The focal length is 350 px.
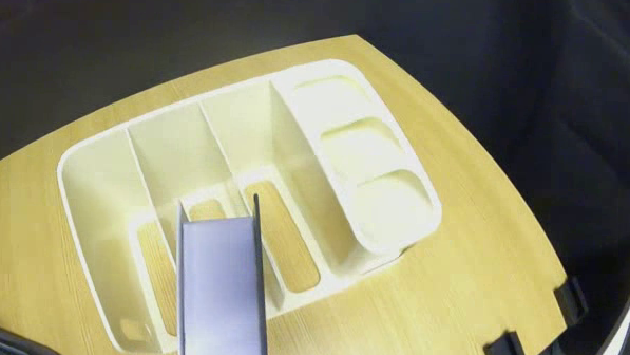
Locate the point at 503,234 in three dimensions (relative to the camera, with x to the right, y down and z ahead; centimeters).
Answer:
(29.8, 7.6, 45.9)

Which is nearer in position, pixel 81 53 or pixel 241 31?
pixel 81 53

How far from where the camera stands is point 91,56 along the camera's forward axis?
0.429 m

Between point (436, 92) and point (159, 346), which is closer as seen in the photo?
point (159, 346)

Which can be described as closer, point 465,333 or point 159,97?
point 465,333

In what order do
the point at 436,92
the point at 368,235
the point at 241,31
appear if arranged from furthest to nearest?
the point at 436,92 > the point at 241,31 > the point at 368,235

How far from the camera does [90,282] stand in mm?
239

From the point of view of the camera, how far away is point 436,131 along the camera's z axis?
55.7cm

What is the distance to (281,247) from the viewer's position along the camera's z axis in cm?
42.2

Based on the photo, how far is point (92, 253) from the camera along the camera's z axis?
269 mm

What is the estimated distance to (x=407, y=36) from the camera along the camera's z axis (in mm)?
748

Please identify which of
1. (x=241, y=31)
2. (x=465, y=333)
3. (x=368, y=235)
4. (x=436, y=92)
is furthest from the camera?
(x=436, y=92)

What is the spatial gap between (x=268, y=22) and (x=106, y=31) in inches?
11.10

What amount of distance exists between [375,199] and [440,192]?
0.213 metres

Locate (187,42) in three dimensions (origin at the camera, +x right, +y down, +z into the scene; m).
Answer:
(-0.197, -0.275, 0.520)

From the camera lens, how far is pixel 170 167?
0.375 m

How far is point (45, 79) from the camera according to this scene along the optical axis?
40.6cm

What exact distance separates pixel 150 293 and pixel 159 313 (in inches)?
1.29

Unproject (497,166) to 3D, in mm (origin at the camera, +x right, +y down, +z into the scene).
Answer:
(320, -38, 528)

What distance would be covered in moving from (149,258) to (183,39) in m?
0.411

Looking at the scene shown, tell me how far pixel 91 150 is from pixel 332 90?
265 mm

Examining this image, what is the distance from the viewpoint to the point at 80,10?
34.5 centimetres

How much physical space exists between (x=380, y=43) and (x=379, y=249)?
0.635 meters
